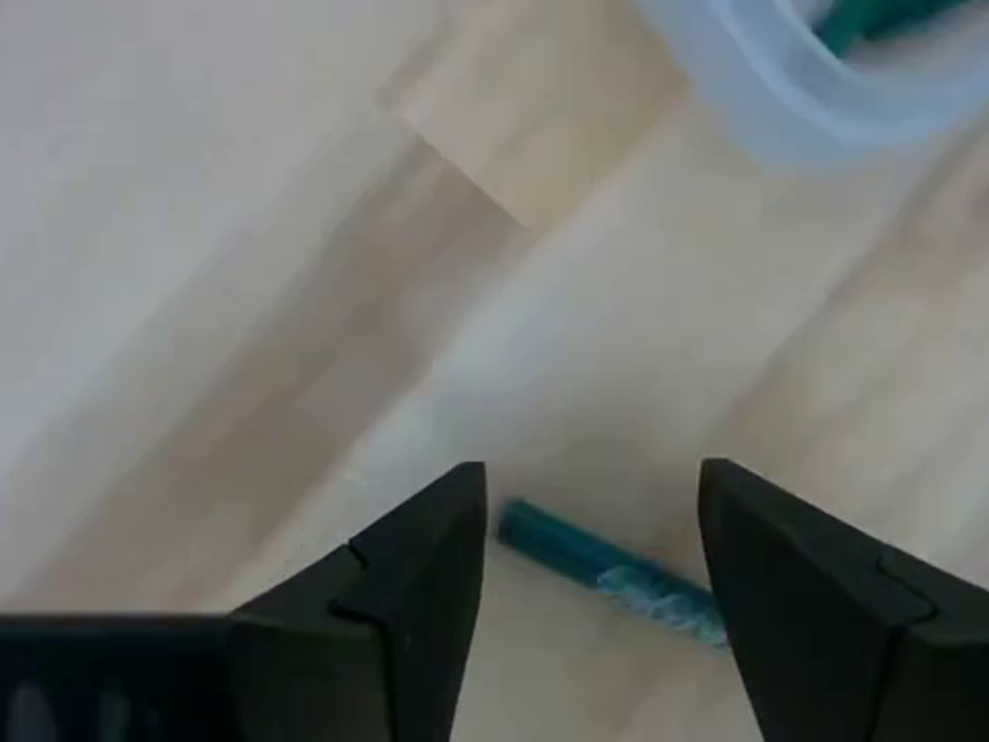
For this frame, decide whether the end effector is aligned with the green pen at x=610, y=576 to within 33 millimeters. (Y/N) Y
